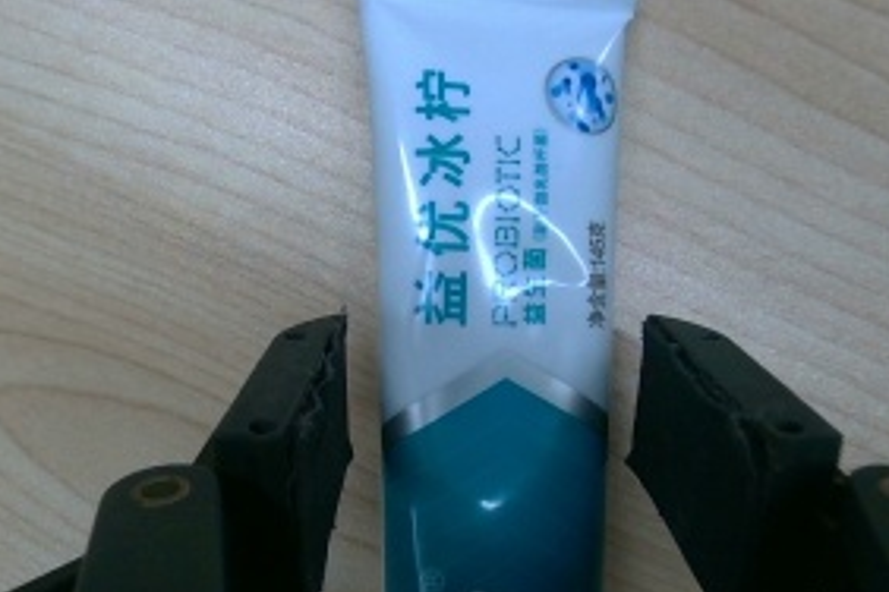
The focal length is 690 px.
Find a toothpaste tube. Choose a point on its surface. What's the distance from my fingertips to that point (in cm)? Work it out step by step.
Where the fingertips would meet: at (491, 363), depth ≈ 11.2 cm
Toothpaste tube: at (490, 39), depth ≈ 10.7 cm
Ahead = object depth − fingertip depth = 10.7 − 11.2 = -0.5 cm
Right of the fingertips ≈ -0.1 cm
Down from the fingertips ≈ -5.1 cm
Distance = √(ahead² + right² + down²) = √((-0.5)² + (-0.1)² + (-5.1)²) = 5.1 cm
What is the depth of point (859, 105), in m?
0.118
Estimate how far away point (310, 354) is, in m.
0.086
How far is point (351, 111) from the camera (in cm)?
12.0
